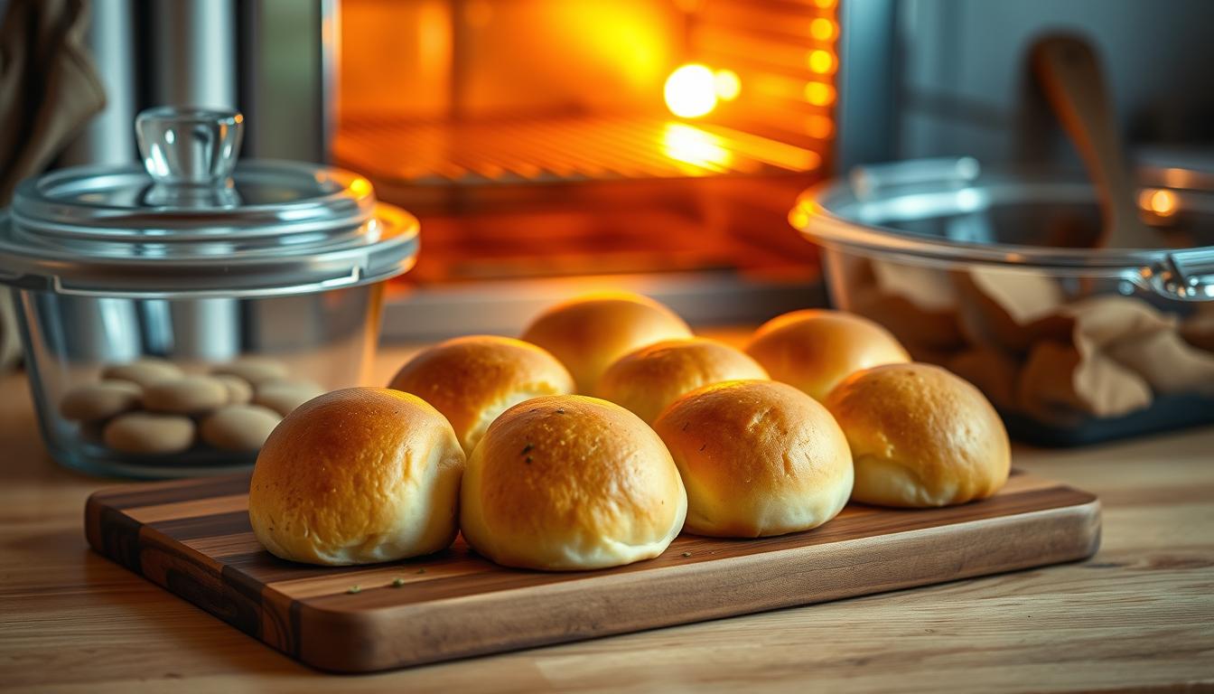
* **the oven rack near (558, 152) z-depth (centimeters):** 139
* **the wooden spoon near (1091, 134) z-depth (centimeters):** 125
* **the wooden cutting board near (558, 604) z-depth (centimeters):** 83
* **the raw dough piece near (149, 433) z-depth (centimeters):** 101
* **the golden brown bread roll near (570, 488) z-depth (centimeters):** 83
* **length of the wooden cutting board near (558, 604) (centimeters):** 39
